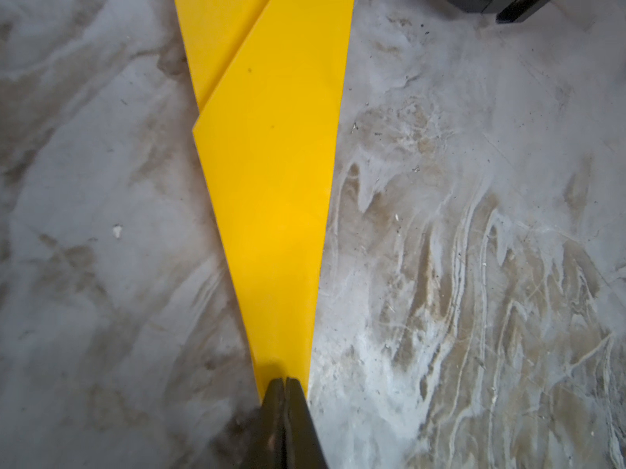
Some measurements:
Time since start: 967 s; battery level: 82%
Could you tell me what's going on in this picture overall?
A bright yellow, folded, paper-like piece that narrows towards the bottom lies on a grey and brown marbled surface. A dark, pointed gripper tip reaches in from the bottom edge, right by the narrow end. Part of another dark object shows at the top right.

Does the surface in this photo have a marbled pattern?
Yes, it does.

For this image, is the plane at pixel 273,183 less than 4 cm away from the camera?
No.

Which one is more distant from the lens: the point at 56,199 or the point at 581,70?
The point at 581,70.

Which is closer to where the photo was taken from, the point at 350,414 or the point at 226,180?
The point at 226,180.

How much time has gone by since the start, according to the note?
967 s

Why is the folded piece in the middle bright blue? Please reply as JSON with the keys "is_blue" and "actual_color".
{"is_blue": false, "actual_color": "yellow"}

